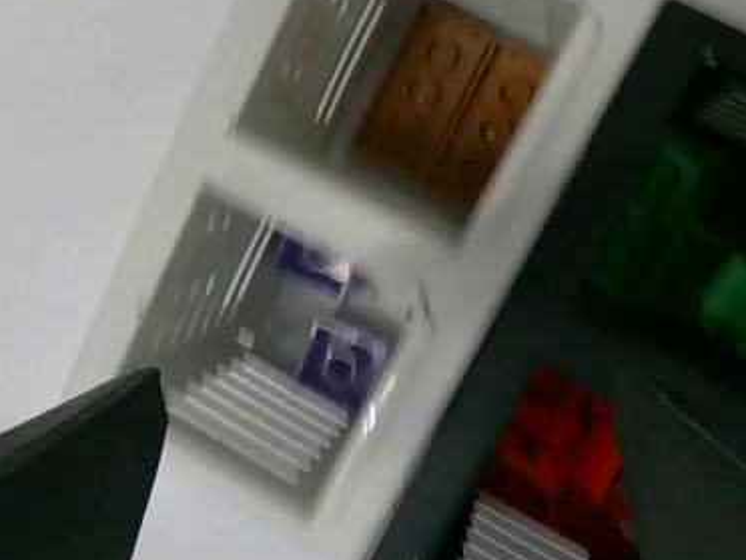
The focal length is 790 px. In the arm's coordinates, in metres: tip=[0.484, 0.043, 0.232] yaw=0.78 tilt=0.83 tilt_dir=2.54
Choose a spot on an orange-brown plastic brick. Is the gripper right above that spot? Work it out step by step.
Orange-brown plastic brick: at (454, 95)
Where the gripper would land: (452, 342)
Error right in the image ~ -0.015 m
Error up in the image ~ 0.087 m
Image right, in the arm's axes = (cos(yaw), sin(yaw)) = (cos(0.78), sin(0.78)) = (0.711, 0.703)
Image up, in the arm's axes = (-sin(yaw), cos(yaw)) = (-0.703, 0.711)
Move = error right * image right + error up * image up = -0.015 * (0.711, 0.703) + 0.087 * (-0.703, 0.711) = (-0.072, 0.051) m
Goal = tip + move = (0.484, 0.043) + (-0.072, 0.051) = (0.412, 0.094) m
Length of the move = sqrt((-0.072)**2 + 0.051**2) = 0.088 m
Lined up (within 0.02 m)? 0.088 >= 0.02, so no
